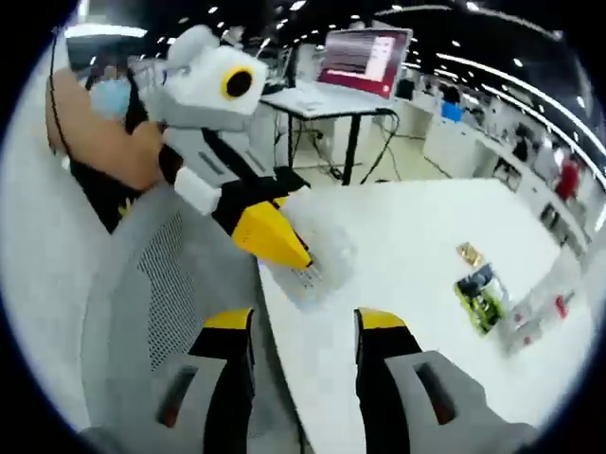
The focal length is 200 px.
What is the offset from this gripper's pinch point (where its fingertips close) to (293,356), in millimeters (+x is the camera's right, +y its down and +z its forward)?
(-25, 102, 71)

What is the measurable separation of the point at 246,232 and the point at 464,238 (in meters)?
0.455

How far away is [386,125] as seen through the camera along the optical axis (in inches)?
125.56

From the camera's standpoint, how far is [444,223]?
1.230 feet

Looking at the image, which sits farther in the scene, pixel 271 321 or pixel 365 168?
pixel 365 168

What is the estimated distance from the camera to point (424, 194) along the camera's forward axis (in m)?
0.453

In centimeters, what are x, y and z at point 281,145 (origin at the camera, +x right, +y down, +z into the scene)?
(-19.6, -67.0, 162.0)

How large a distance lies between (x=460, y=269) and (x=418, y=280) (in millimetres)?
110

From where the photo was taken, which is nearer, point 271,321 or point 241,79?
point 241,79

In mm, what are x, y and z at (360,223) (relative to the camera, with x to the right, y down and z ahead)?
(104, 1, 364)

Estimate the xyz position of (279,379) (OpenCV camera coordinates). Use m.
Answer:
(-0.029, 0.181, 0.178)

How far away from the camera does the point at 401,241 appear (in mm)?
334

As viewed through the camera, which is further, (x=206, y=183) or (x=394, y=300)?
(x=394, y=300)

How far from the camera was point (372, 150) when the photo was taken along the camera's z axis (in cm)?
239.6

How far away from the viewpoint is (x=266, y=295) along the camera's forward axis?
0.842 feet

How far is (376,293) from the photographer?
10.31 inches

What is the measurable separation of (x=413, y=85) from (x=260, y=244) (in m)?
3.712

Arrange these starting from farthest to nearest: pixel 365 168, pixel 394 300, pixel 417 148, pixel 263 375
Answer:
pixel 417 148
pixel 365 168
pixel 394 300
pixel 263 375

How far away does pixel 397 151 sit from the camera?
248.8cm

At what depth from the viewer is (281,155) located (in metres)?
1.691

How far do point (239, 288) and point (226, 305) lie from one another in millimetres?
35

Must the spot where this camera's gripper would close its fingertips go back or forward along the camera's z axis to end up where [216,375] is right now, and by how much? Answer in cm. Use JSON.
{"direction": "back", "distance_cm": 8.0}

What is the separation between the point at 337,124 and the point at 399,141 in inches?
66.57

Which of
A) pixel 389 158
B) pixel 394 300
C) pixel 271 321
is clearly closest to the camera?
pixel 271 321

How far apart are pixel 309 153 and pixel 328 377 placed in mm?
2184

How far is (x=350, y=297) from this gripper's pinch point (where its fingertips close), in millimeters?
148

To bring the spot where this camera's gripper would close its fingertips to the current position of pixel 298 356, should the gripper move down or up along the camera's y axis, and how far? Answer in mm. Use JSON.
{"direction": "down", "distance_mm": 102}
